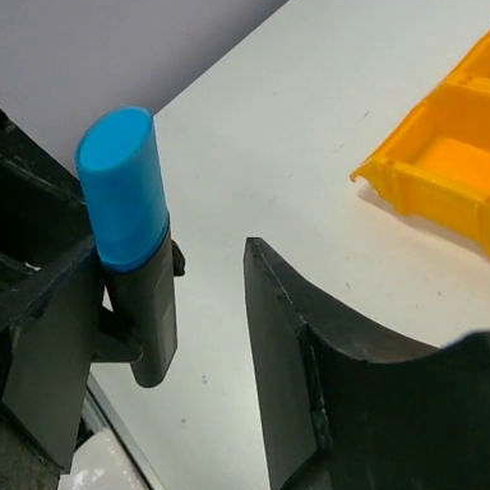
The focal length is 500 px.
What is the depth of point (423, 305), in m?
0.427
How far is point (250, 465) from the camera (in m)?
0.401
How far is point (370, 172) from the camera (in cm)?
48.1
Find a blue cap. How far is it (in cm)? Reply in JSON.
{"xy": [118, 151], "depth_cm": 11.1}
